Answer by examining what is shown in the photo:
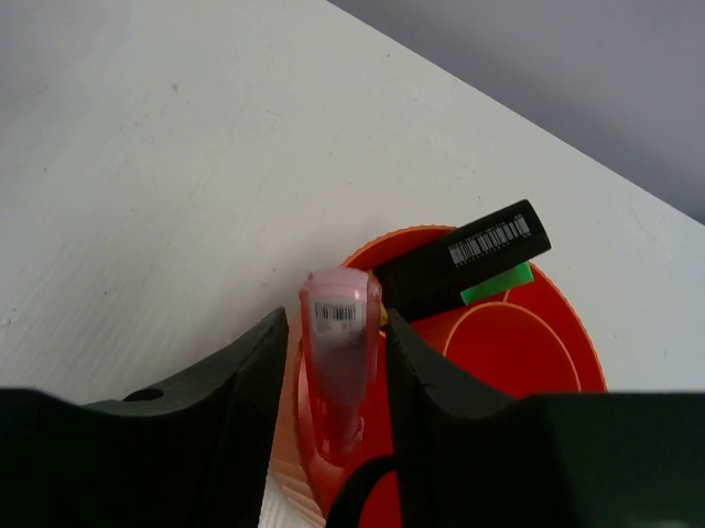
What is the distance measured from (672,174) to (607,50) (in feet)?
0.58

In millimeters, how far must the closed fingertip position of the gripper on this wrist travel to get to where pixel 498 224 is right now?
80

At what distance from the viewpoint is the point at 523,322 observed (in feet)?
0.55

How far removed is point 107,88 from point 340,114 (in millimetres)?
155

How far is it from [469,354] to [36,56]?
0.978 ft

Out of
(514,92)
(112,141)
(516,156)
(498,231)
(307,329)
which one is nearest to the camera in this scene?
(307,329)

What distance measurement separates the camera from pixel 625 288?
373 mm

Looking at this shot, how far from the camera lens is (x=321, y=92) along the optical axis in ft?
1.07

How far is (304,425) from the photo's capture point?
15.2 cm

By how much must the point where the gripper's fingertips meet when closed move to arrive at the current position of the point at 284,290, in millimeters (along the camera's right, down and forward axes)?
(-35, -4, 111)

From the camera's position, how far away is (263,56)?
0.32 meters

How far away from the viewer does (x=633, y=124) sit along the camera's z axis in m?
0.43

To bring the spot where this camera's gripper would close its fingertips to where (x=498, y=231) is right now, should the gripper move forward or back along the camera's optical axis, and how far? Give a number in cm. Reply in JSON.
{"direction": "forward", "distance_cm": 2.8}

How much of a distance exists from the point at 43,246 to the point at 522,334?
0.775 feet

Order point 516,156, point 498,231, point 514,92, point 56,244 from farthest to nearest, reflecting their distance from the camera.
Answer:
point 514,92, point 516,156, point 56,244, point 498,231

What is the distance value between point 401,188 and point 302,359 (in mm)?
197

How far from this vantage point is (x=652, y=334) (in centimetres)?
36.6

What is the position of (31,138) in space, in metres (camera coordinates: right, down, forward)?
(-0.179, -0.074, 0.237)

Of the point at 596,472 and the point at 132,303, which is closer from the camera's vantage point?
the point at 596,472

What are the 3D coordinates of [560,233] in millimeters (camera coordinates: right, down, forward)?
(177, -32, 367)

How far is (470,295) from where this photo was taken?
18.9 cm

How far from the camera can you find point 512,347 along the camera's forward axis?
0.18m

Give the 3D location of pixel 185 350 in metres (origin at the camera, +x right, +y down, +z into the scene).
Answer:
(-0.089, 0.042, 0.229)

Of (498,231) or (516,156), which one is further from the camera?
(516,156)

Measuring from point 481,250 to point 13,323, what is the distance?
221 mm

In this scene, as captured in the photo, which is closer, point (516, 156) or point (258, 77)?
point (258, 77)

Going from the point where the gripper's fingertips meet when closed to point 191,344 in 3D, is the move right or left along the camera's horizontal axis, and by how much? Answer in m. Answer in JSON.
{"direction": "left", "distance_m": 0.080}
